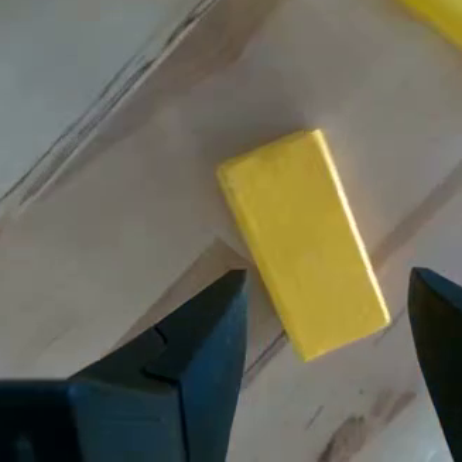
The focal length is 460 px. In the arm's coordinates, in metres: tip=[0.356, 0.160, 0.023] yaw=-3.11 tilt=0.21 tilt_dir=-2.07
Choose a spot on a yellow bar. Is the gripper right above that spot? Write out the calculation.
Yellow bar: at (303, 242)
Where the gripper would land: (322, 266)
Gap right in the picture: about -0.006 m
Gap up in the picture: about 0.007 m
Picture right, in the arm's axes = (cos(yaw), sin(yaw)) = (cos(-3.11), sin(-3.11)) = (-1.000, -0.032)
Picture up, in the arm's axes = (-sin(yaw), cos(yaw)) = (0.032, -1.000)
Move = gap right * picture right + gap up * picture up = -0.006 * (-1.000, -0.032) + 0.007 * (0.032, -1.000) = (0.006, -0.007) m
New position = tip + move = (0.356, 0.160) + (0.006, -0.007) = (0.362, 0.153) m
Distance to move = sqrt(0.006^2 + (-0.007)^2) = 0.009 m
Lined up (within 0.02 m)? 0.009 < 0.02, so yes
